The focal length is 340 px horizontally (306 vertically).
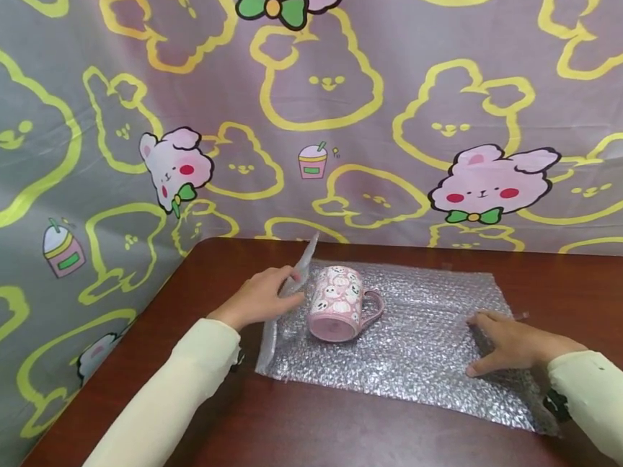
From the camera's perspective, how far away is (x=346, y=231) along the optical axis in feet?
2.50

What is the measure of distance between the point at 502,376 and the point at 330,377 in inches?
9.93

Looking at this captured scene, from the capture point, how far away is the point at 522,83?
0.45m

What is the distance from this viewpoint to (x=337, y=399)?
1.622 feet

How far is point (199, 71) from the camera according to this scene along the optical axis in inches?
22.21

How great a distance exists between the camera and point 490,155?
538 millimetres

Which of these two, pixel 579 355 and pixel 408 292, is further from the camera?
pixel 408 292

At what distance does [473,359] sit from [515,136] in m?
0.39

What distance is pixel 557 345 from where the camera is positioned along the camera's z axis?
0.40 metres

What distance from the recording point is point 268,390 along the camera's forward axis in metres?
0.51

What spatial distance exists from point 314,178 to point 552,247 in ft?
1.67

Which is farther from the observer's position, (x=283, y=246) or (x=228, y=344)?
(x=283, y=246)

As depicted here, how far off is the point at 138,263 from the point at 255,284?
0.25 metres

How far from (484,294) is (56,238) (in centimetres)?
66.8

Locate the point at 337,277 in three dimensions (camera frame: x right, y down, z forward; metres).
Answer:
(0.045, 0.083, 0.581)

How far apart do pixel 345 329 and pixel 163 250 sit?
1.331 feet

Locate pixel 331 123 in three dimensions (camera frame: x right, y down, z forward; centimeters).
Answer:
(3.4, -20.7, 57.0)

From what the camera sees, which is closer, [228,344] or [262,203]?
[228,344]

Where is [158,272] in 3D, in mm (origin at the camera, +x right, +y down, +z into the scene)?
(-307, 86, 692)

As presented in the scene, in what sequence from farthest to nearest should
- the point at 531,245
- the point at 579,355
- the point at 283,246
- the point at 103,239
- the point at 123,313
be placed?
the point at 283,246 > the point at 531,245 > the point at 123,313 > the point at 103,239 > the point at 579,355

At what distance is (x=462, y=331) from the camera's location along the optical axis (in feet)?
1.84

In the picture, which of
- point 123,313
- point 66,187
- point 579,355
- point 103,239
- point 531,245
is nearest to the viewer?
point 579,355

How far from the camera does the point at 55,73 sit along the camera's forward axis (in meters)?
0.42
